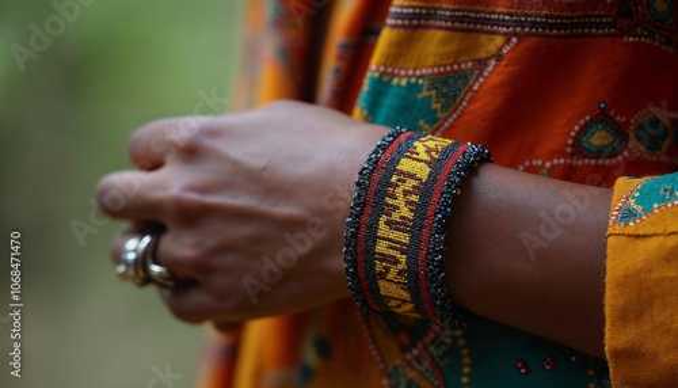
measured depth of the beaded bracelet: 29.0 centimeters.
the silver ring located at (143,262) camera depth: 35.0 centimeters.
the surface at (181,236) observed depth: 34.0 centimeters.
the surface at (503,145) distance to camera: 32.5 centimeters.
the surface at (545,98) camera distance: 32.1 centimeters.
camera range to the surface at (666,18): 31.3 centimeters.
straight-line distance the surface at (181,236) to the beaded bracelet located at (406,224): 9.2 centimeters.
real distance the surface at (545,98) to the silver ring located at (143,262): 15.7 centimeters.
